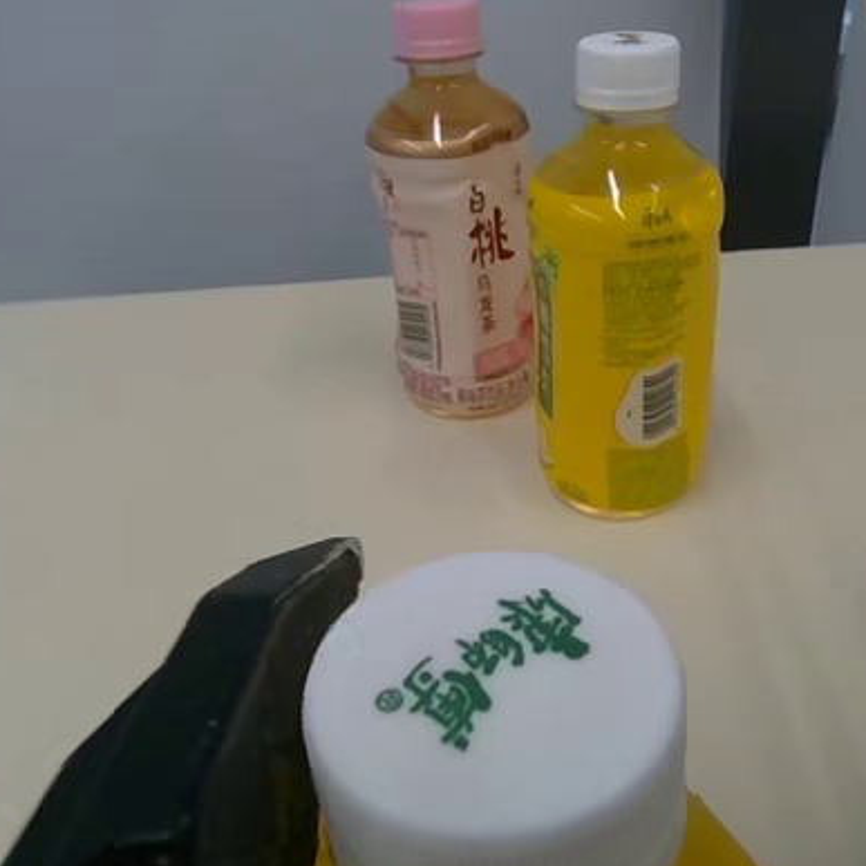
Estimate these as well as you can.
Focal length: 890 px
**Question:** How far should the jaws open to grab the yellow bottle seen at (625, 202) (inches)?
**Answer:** 2.2 in

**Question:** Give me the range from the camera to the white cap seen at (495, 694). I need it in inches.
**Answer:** 2.6 in

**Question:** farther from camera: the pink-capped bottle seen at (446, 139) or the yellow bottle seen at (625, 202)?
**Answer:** The pink-capped bottle

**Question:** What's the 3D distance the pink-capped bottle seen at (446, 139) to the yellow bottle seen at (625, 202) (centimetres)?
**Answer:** 9.0 cm

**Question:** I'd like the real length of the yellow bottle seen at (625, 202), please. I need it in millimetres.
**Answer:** 150 mm

